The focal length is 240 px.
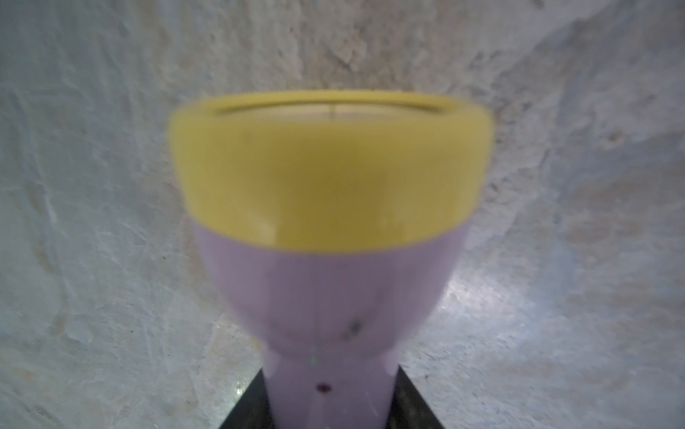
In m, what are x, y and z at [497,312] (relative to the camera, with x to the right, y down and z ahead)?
(0.051, 0.030, 0.081)

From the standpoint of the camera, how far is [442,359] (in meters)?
0.091

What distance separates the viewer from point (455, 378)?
3.70 inches

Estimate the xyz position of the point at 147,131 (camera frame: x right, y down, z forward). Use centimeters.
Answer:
(-5.7, -2.3, 7.0)

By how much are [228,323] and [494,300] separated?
99mm

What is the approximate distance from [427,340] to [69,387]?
0.694 ft

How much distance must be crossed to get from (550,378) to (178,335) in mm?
150

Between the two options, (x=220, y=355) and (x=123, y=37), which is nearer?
(x=123, y=37)

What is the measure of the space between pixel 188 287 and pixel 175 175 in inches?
1.67

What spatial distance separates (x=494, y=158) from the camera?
6.5cm

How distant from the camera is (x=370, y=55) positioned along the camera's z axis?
5.8cm

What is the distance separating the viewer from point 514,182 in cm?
6.6

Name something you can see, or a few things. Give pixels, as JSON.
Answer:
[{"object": "purple flashlight", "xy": [329, 260]}]

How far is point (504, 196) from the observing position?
6.7 centimetres

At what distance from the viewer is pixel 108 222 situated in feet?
0.274

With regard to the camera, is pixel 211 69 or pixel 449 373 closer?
pixel 211 69

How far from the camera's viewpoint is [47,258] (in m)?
0.094

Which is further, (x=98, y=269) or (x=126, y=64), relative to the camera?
(x=98, y=269)
